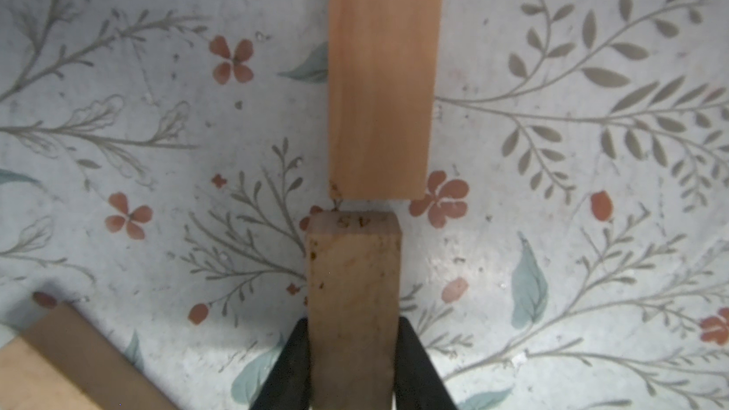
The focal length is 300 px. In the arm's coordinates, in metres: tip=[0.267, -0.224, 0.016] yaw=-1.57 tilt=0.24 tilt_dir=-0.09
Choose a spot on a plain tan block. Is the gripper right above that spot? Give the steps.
Plain tan block: pixel (352, 291)
Spot straight below the gripper: (350, 332)
Offset right in the picture ≈ 0.000 m
Offset up in the picture ≈ 0.022 m
Picture right, in the arm's axes = (cos(yaw), sin(yaw)) = (cos(-1.57), sin(-1.57)) = (0.001, -1.000)
Picture up, in the arm's axes = (-sin(yaw), cos(yaw)) = (1.000, 0.001)
Move = offset right · picture right + offset up · picture up = 0.000 · (0.001, -1.000) + 0.022 · (1.000, 0.001) = (0.022, 0.000) m
Target = tip + move = (0.267, -0.224) + (0.022, 0.000) = (0.289, -0.224) m
Distance to move = √(0.022² + 0.000²) = 0.022 m
Lined up (within 0.02 m)? 0.022 ≥ 0.02, so no
